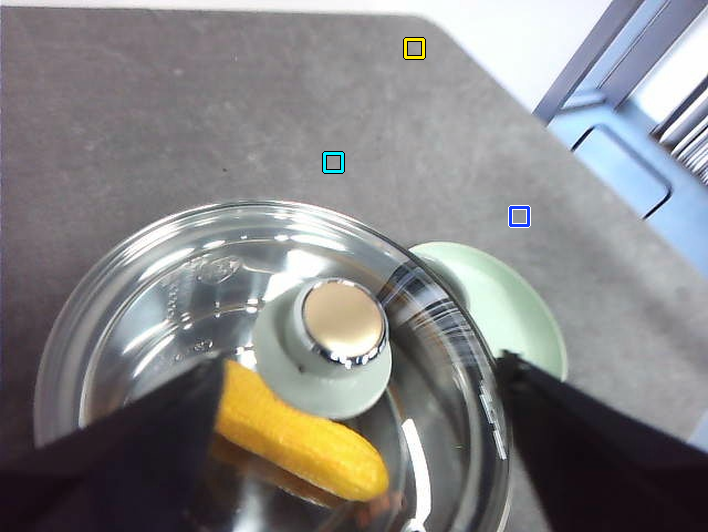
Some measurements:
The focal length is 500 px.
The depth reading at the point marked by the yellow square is 32.6 inches.
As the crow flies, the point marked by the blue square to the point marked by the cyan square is 10.0 inches.
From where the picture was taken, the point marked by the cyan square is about 22.8 inches away.
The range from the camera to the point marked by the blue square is 25.7 inches.
